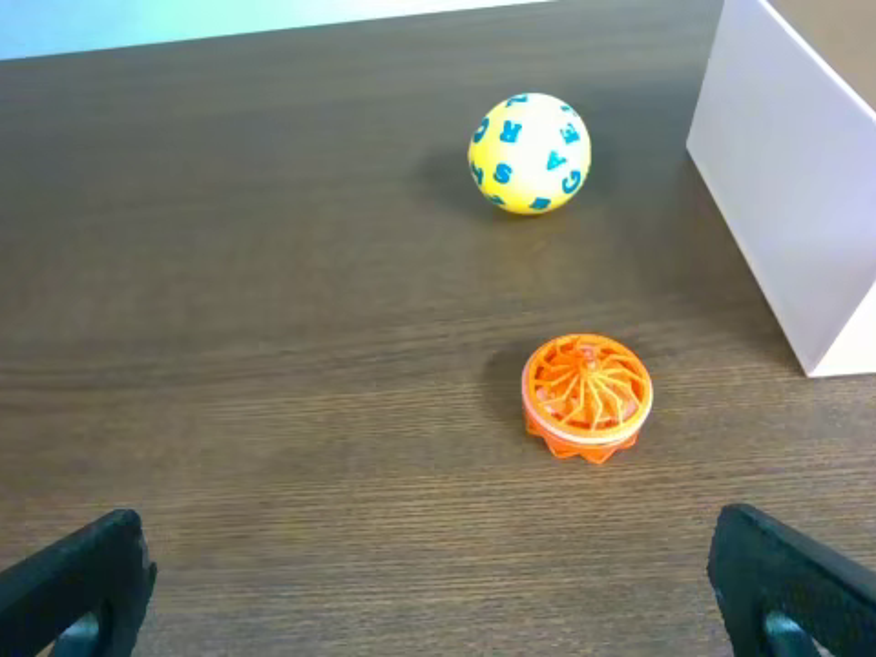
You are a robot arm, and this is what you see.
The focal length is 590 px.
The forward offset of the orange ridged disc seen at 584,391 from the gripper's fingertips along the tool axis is 12.9 centimetres.
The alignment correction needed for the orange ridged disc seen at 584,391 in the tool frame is 5.9 centimetres right and 5.3 centimetres down.
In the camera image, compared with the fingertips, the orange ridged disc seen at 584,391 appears higher.
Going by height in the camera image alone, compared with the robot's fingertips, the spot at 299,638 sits lower.
